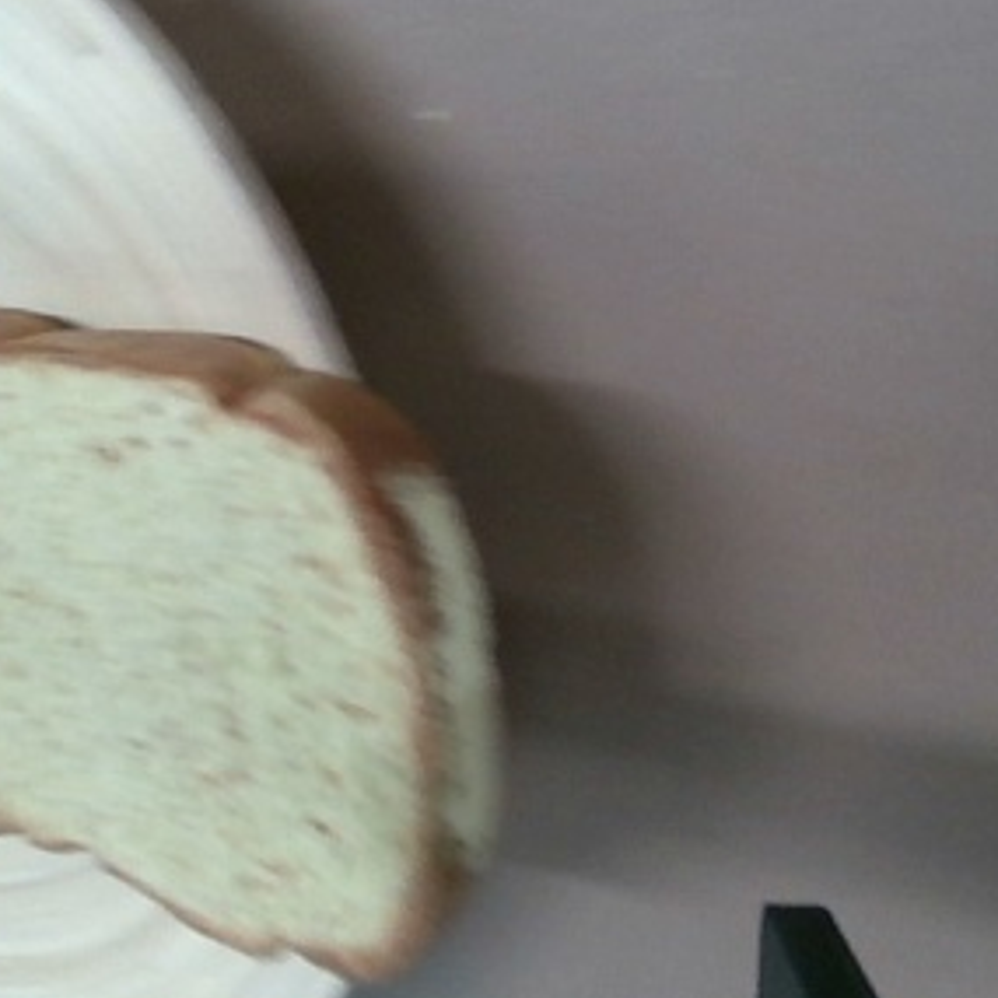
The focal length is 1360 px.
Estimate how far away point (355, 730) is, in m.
0.211
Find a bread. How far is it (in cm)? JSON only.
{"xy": [211, 583], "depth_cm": 22.4}
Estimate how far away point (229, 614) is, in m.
0.223
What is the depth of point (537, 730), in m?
0.266
